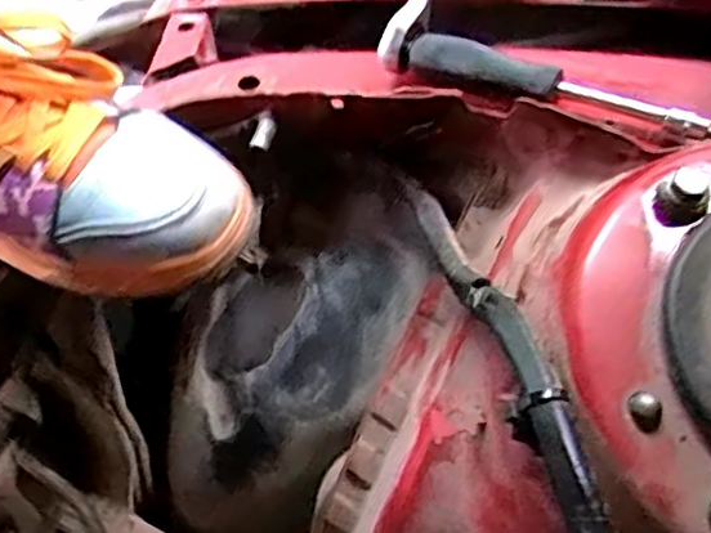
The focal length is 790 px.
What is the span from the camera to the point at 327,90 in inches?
17.87

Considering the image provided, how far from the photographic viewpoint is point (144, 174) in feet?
1.39

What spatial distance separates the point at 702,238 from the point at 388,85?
201 mm

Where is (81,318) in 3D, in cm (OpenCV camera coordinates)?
(-17.7, 3.4, 50.9)

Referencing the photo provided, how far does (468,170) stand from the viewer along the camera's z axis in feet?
1.49

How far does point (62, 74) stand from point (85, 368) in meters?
0.21

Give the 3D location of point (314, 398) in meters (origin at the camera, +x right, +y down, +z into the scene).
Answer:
(-0.025, 0.082, 0.486)

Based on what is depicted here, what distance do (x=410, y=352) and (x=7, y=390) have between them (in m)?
0.23

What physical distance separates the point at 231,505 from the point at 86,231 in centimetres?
26.3

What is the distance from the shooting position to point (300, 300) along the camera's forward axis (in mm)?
500

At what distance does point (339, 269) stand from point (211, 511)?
0.712 ft

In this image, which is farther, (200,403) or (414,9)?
(200,403)

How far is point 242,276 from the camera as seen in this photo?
1.826 feet

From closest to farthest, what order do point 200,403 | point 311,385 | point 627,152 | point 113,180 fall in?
point 627,152 < point 113,180 < point 311,385 < point 200,403

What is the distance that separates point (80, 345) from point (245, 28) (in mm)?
291

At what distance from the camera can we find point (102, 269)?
38.9cm

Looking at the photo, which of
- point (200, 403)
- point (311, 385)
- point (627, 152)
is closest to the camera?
point (627, 152)

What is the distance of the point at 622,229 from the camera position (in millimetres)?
326

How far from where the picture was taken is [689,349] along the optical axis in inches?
11.34

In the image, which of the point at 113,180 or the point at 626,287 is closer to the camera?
the point at 626,287

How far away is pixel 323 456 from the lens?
0.50m

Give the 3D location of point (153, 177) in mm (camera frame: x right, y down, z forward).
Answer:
(-109, -48, 425)
